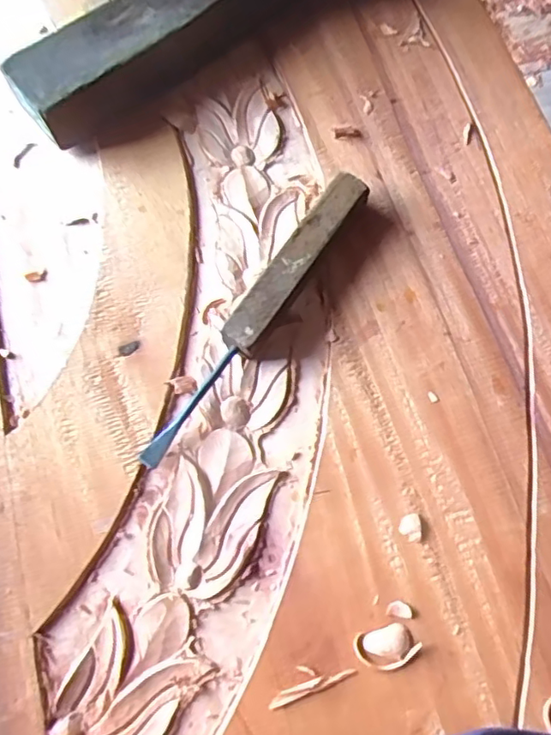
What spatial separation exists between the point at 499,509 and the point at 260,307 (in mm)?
182

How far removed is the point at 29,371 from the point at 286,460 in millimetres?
167

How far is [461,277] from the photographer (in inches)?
15.06

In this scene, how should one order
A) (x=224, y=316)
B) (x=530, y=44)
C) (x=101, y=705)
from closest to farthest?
(x=101, y=705) < (x=224, y=316) < (x=530, y=44)

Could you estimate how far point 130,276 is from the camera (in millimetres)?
382

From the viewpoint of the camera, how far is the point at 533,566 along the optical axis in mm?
324

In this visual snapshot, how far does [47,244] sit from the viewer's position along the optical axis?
15.39 inches

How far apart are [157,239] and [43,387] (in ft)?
0.39

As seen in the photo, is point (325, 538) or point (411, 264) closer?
point (325, 538)

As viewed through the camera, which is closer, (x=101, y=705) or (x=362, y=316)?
(x=101, y=705)

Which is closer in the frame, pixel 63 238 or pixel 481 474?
pixel 481 474

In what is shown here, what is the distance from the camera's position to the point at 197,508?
33.8 centimetres

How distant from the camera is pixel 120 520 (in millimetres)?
336

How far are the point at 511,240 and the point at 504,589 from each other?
22.3cm

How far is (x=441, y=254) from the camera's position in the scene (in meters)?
0.39

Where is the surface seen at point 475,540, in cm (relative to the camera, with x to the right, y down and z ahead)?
(11.4, 9.8, 33.0)

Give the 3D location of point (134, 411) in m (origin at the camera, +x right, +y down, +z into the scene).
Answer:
(-0.084, 0.026, 0.354)

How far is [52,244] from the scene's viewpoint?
391 millimetres

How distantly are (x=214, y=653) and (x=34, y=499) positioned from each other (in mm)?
131

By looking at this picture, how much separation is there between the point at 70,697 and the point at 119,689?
0.081 feet

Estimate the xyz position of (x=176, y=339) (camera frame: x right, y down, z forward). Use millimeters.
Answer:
(-62, -18, 369)

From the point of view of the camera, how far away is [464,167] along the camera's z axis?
0.41 meters

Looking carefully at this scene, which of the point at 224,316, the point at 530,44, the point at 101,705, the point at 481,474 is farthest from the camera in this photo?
the point at 530,44
